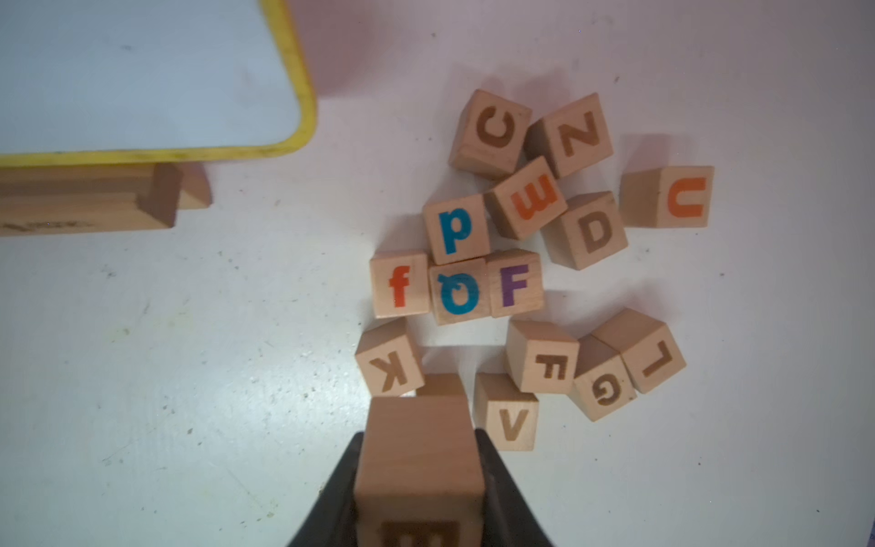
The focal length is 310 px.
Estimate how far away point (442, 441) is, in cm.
8.2
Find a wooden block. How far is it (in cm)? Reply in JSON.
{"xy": [420, 487], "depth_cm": 7.1}
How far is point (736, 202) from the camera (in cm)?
19.4
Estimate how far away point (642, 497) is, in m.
0.23
